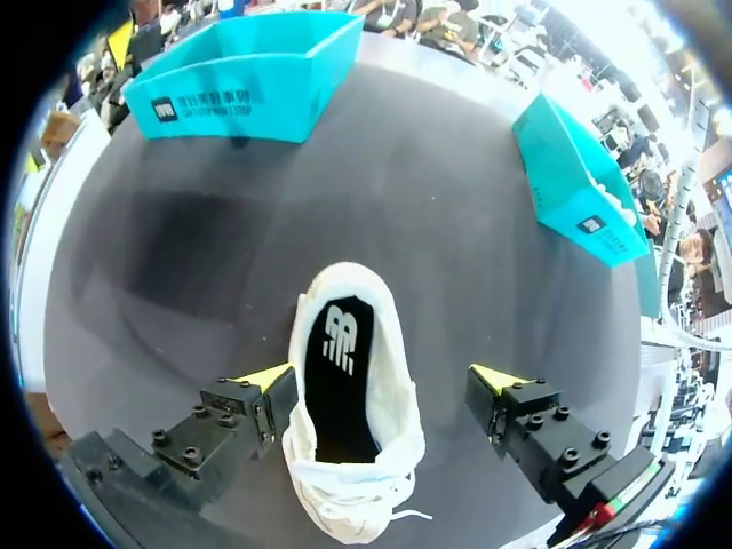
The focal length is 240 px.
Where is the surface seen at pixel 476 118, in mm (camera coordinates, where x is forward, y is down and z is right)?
(412, -359, 206)

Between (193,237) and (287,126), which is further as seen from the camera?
(287,126)

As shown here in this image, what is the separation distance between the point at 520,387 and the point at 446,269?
0.748 ft

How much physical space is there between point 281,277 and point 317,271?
4.0 centimetres

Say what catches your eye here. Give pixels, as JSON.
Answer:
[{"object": "shoe", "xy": [389, 389]}]

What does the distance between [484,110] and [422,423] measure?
2.105 feet

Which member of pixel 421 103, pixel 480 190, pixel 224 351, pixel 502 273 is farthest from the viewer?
pixel 421 103

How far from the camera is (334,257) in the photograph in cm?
26.3

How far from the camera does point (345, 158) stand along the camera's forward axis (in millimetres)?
300

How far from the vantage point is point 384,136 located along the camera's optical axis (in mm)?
328

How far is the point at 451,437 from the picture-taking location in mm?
239

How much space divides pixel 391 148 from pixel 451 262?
0.634 ft

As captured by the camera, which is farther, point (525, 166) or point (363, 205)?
point (525, 166)

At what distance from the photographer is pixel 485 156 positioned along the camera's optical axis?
376mm

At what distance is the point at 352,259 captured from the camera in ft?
0.878

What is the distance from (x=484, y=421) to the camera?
0.269ft

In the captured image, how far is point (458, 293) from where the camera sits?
288 millimetres

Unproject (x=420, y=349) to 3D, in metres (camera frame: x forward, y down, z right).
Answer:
(0.259, 0.076, 0.042)
